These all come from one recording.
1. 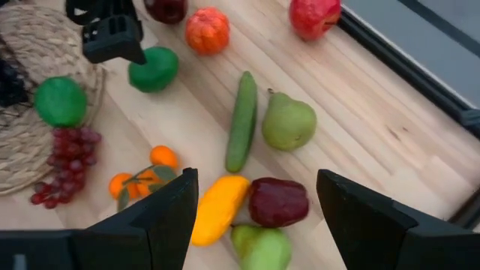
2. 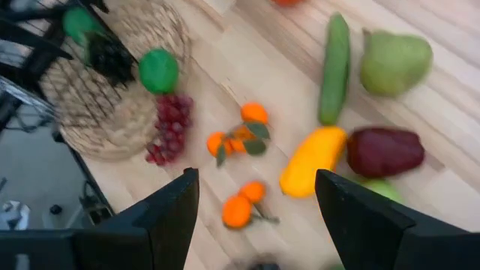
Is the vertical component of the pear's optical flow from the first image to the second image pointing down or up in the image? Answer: up
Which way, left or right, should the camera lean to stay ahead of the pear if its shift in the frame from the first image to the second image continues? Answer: right
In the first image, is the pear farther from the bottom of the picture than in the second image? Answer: no
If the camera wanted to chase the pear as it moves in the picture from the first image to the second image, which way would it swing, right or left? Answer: right
